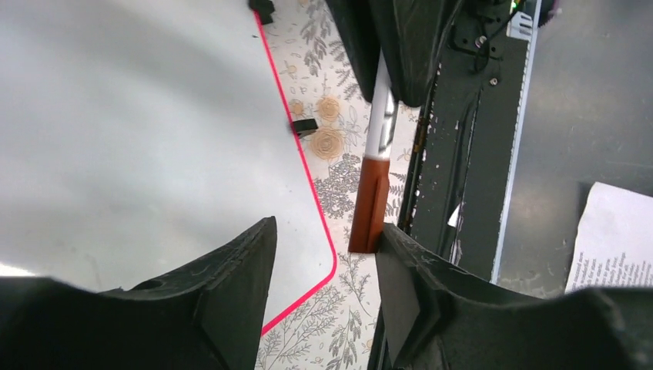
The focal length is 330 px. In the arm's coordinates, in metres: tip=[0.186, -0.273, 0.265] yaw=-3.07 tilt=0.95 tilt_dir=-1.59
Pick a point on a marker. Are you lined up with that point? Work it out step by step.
Marker: at (375, 167)
Spot straight below the gripper: (301, 220)
Error right in the picture ≈ 0.017 m
Error up in the picture ≈ 0.025 m
Picture right, in the arm's axes = (cos(yaw), sin(yaw)) = (cos(-3.07), sin(-3.07)) = (-0.997, -0.072)
Picture up, in the arm's axes = (-sin(yaw), cos(yaw)) = (0.072, -0.997)
Move = error right × picture right + error up × picture up = 0.017 × (-0.997, -0.072) + 0.025 × (0.072, -0.997) = (-0.015, -0.026) m
Target = tip + move = (0.186, -0.273) + (-0.015, -0.026) = (0.171, -0.299) m
Distance to move = √((-0.015)² + (-0.026)²) = 0.030 m
Lined up (within 0.02 m)? 0.030 ≥ 0.02, so no
